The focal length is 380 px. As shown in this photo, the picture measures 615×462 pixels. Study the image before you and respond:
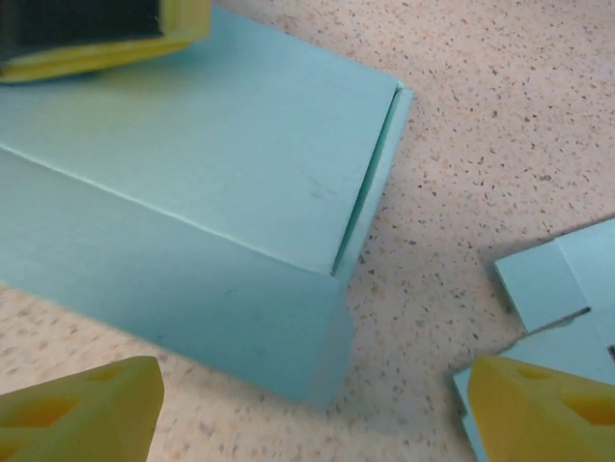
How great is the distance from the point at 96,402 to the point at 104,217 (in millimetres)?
74

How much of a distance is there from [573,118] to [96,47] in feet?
0.838

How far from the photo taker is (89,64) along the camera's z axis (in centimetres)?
11.6

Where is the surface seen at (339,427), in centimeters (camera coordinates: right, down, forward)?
(1.3, 8.2, 15.6)

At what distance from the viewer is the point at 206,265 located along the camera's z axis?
12.6 centimetres

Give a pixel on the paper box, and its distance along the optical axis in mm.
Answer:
(193,144), 141 mm

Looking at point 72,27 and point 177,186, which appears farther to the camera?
point 177,186

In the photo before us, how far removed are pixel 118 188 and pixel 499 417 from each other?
130 millimetres

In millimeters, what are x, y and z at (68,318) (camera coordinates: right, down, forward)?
(-101, 37, 158)

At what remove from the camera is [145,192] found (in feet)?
0.431

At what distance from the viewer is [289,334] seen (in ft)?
0.397

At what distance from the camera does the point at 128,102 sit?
142 millimetres

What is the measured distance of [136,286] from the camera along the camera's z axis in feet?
0.394

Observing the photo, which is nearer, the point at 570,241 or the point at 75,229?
the point at 75,229

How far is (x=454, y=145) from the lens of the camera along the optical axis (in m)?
0.211

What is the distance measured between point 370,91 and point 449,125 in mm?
75

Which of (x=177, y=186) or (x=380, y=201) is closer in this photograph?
(x=177, y=186)

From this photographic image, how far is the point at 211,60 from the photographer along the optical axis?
0.155 m
